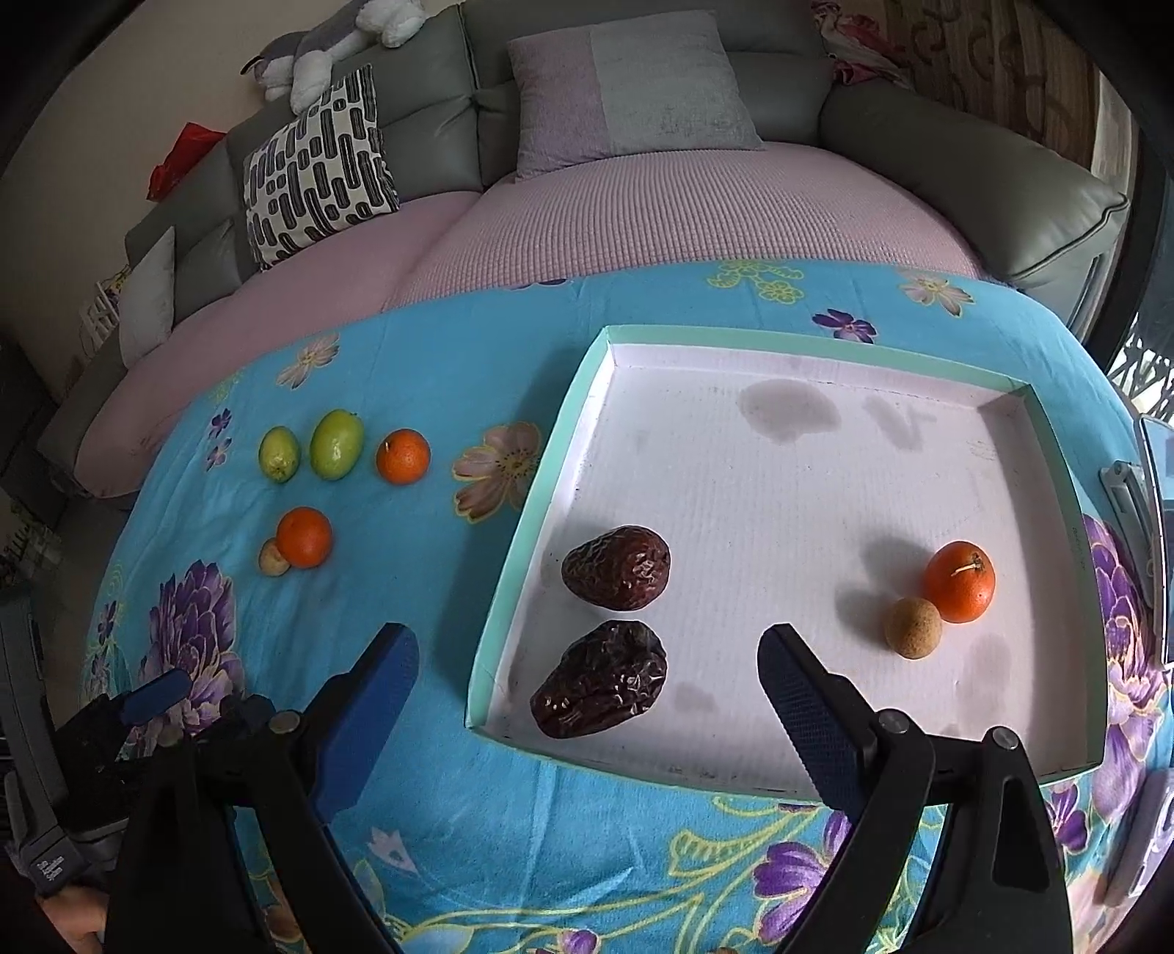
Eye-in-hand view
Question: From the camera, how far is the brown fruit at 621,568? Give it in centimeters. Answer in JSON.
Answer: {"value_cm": 17.0}

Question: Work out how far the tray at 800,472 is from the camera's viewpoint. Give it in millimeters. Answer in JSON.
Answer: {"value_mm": 208}

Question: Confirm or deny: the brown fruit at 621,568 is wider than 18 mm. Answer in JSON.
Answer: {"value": true}

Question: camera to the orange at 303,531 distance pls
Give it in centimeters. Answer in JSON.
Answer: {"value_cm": 23.4}

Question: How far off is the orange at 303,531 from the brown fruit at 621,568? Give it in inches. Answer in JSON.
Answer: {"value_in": 7.7}

